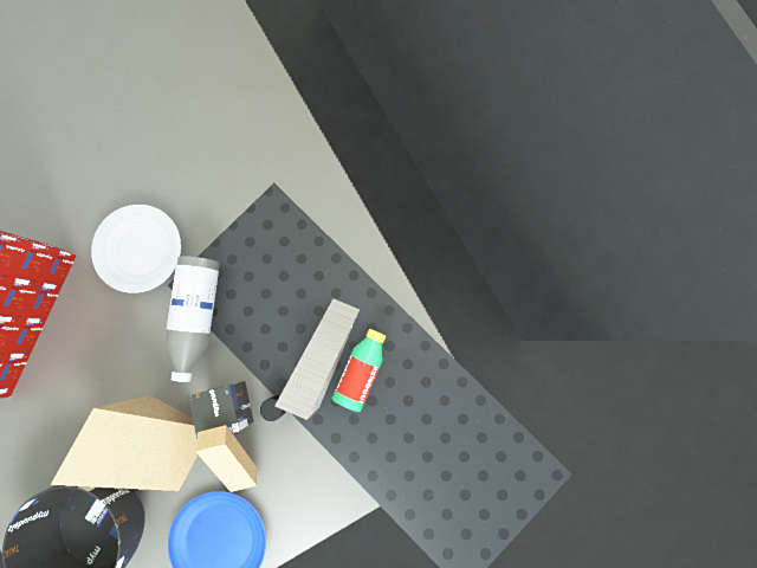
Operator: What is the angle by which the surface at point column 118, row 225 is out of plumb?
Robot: 67°
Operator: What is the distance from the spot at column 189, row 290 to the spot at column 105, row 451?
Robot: 25.5cm
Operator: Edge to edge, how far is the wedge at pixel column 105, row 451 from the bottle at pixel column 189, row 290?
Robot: 4.8cm
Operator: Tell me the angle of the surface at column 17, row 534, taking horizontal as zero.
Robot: 89°
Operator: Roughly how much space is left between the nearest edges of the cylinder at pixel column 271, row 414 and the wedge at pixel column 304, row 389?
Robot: 1.3cm
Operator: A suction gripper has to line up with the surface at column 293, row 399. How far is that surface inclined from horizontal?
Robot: 37°
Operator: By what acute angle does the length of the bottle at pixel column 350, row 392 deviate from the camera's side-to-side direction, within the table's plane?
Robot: 66°
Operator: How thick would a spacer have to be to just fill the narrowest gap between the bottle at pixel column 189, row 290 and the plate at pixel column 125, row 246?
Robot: 1.2cm
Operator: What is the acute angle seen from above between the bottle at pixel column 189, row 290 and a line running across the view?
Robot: 84°
